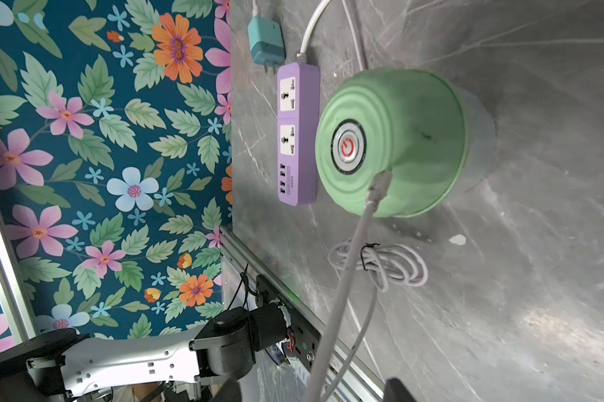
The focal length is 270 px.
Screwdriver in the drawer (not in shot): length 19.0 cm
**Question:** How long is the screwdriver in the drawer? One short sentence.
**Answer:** The screwdriver in the drawer is 19.0 cm long.

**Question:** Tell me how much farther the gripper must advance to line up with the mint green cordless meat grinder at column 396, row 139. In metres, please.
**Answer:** 0.086 m

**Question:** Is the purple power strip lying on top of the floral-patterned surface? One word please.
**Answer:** No

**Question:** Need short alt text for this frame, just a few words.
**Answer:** Green appliance and purple power strip on grey marbled surface

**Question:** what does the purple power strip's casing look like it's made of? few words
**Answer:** Smooth, hard plastic

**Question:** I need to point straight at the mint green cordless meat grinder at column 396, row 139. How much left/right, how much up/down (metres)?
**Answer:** right by 0.046 m and up by 0.067 m

